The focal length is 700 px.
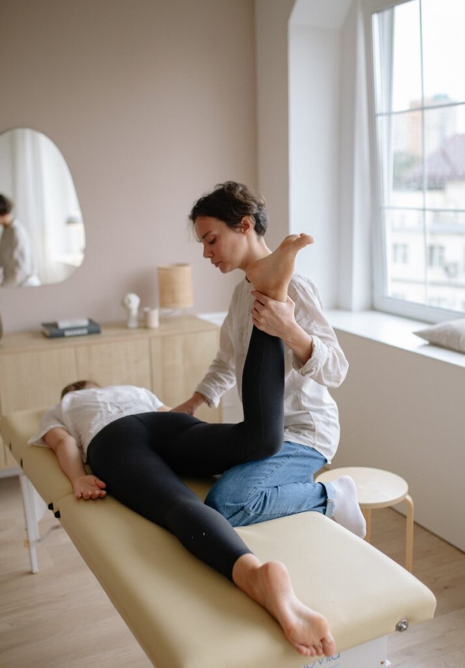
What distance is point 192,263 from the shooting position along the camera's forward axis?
364cm

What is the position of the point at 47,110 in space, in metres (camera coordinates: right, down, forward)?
(-0.85, -1.03, 3.20)

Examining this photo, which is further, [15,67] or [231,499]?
[15,67]

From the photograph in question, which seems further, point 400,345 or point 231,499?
point 400,345

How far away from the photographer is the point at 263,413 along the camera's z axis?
173 centimetres

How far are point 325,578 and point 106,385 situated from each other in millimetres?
1921

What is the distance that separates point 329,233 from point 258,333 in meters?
1.92

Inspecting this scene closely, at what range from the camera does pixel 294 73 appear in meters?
3.29

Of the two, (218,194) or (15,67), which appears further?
(15,67)

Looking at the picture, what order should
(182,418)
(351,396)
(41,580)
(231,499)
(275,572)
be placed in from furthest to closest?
(351,396) > (41,580) > (182,418) > (231,499) > (275,572)

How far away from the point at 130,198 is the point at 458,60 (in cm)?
161

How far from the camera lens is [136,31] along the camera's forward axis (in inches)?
130

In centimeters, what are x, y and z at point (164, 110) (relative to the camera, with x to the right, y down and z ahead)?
(-34, -110, 344)

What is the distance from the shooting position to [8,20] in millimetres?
3070

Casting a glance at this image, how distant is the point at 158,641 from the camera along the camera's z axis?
4.09 feet

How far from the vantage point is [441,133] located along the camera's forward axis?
9.65ft

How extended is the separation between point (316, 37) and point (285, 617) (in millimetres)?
2821

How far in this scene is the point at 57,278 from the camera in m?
3.34

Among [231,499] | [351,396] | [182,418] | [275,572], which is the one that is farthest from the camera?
[351,396]

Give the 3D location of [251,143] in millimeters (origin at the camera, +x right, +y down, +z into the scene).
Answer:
(100, -1003, 3670)

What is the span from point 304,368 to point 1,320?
1.81 m

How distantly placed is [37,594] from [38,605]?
0.07 m

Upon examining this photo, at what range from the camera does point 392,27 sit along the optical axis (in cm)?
312
